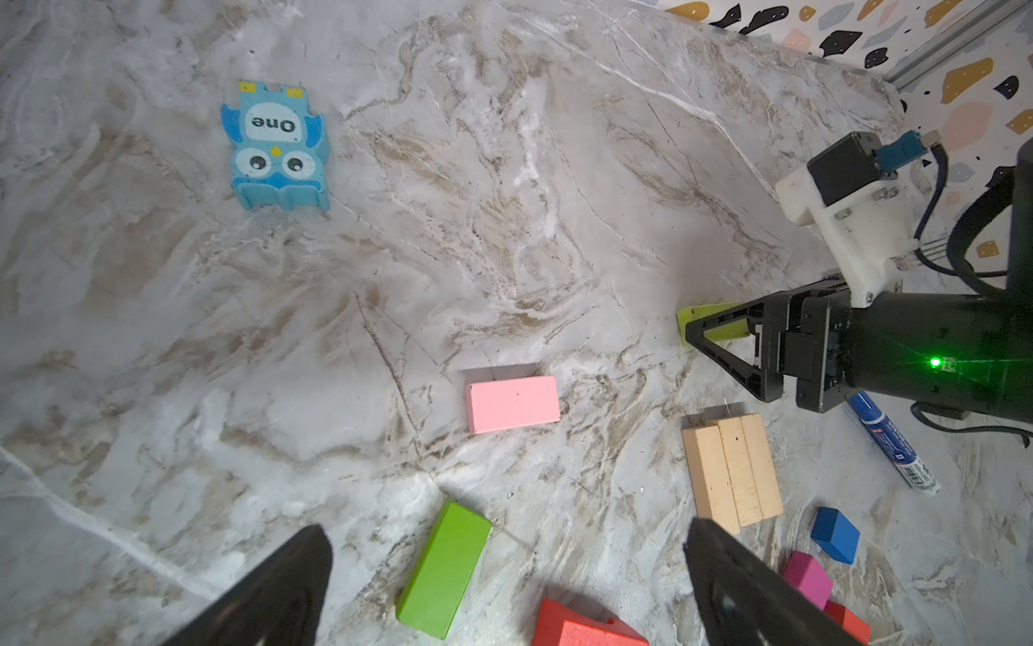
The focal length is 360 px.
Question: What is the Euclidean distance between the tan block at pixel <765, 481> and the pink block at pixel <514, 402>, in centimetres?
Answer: approx 22 centimetres

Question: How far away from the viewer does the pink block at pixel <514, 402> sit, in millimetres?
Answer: Estimated at 237 millimetres.

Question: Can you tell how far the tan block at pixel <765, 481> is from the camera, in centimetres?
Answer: The tan block at pixel <765, 481> sits about 29 centimetres away.

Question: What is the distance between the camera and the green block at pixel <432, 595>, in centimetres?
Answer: Maybe 20 centimetres.

